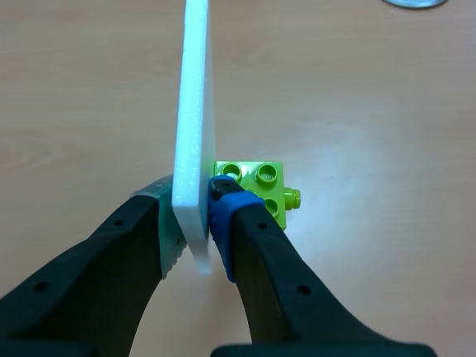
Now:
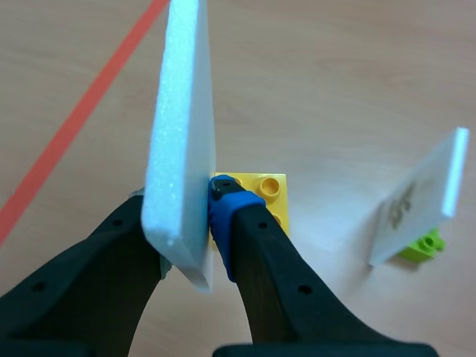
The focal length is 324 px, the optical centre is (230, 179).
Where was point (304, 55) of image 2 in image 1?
[154, 53]
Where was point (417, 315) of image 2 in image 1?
hidden
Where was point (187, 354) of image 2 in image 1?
out of view
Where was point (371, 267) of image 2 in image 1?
hidden
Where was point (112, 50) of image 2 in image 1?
out of view
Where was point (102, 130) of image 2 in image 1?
out of view
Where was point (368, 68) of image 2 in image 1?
[228, 48]
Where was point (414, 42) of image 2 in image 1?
[275, 6]
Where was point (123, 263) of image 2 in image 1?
on the gripper
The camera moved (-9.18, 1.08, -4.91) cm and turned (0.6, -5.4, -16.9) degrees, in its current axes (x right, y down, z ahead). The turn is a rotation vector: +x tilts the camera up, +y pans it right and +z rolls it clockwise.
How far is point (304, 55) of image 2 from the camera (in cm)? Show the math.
Match in image 1: (154, 53)
Lens distortion: small
Without the rotation = (154, 53) rotated by (-0.6, 5.4, 16.9) degrees = (224, 46)
Shift in x = 224 − 304 = -80 px
Pixels from centre = 224 − 230 = -6 px
Depth = (focal length × move right − pixels from centre × move ahead) / shift = (324 × (-9.18) − (-6) × (-4.91)) / (-80) = (-2974.32 − 29.46) / (-80) = -3003.78 / (-80) = 37.5 cm
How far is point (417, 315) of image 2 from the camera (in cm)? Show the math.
Match in image 1: hidden, so can't triangulate
Estimated depth ≈ 23.3 cm
